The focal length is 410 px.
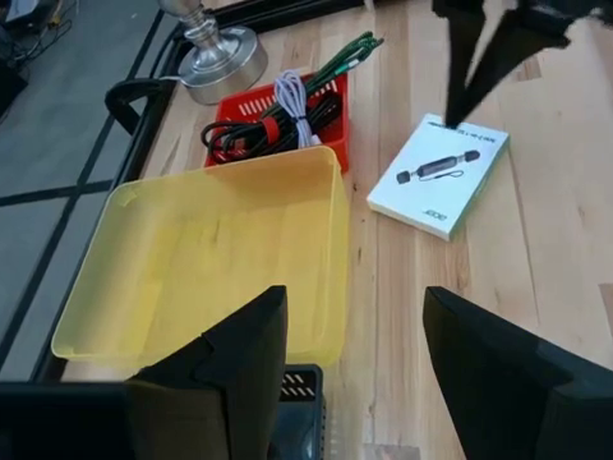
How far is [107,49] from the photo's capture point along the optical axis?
296.7cm

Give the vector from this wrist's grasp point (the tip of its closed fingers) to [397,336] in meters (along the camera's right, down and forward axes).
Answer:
(0.059, 0.065, 0.217)

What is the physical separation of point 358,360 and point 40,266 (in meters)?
2.050

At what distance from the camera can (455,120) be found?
260 mm

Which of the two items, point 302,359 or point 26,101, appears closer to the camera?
point 302,359

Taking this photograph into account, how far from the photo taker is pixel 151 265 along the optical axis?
465 mm

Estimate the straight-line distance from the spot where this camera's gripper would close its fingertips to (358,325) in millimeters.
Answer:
243

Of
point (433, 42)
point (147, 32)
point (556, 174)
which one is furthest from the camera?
point (147, 32)

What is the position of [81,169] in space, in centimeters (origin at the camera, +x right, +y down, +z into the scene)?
(-120.6, -32.5, 224.8)

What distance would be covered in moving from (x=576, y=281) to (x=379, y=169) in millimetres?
202

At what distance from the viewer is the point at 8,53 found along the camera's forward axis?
332.7 centimetres

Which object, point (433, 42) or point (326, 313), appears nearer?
point (326, 313)

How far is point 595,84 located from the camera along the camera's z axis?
380 millimetres

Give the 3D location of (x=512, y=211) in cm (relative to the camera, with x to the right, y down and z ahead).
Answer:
(17.6, -1.6, 34.5)

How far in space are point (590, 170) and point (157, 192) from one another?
41.1 centimetres

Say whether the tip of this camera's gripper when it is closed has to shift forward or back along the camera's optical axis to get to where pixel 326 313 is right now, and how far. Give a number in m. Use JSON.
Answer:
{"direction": "forward", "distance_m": 0.178}

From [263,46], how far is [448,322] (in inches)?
24.26

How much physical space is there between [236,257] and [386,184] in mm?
167

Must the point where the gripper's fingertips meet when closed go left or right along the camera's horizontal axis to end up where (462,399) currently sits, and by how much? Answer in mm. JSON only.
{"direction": "right", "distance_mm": 18}

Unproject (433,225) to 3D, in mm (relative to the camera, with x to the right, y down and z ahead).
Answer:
(108, -4, 347)

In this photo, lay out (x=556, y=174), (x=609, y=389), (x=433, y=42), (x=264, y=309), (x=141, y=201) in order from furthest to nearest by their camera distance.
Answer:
(x=433, y=42), (x=141, y=201), (x=556, y=174), (x=264, y=309), (x=609, y=389)

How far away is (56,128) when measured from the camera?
8.537ft

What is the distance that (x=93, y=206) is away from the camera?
2.026 meters

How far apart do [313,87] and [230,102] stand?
0.104m

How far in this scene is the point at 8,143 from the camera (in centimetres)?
272.9

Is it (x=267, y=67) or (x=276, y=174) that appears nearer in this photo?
(x=276, y=174)

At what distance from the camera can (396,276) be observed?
35.3cm
